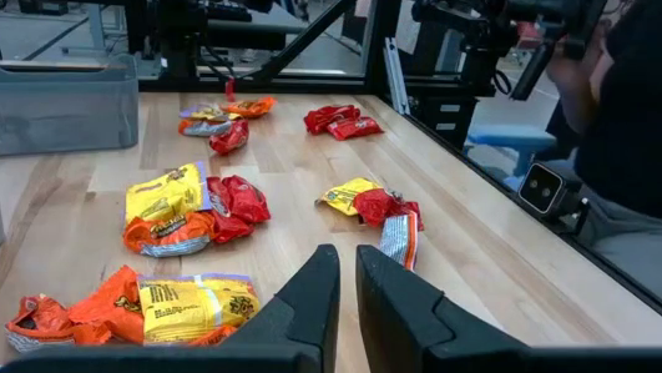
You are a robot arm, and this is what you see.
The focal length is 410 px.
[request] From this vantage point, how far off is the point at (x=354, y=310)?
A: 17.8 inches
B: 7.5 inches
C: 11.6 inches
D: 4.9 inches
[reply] C: 11.6 inches
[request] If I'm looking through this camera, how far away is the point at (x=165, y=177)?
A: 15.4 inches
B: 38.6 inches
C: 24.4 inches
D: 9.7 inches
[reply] A: 15.4 inches
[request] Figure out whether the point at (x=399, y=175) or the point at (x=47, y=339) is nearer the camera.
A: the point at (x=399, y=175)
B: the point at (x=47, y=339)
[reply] B: the point at (x=47, y=339)
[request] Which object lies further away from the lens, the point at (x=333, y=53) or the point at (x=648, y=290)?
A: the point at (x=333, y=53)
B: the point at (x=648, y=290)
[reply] A: the point at (x=333, y=53)
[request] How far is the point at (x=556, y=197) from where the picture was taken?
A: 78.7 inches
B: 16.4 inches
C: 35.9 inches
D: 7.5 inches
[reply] B: 16.4 inches
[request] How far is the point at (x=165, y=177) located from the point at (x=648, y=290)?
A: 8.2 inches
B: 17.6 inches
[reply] B: 17.6 inches
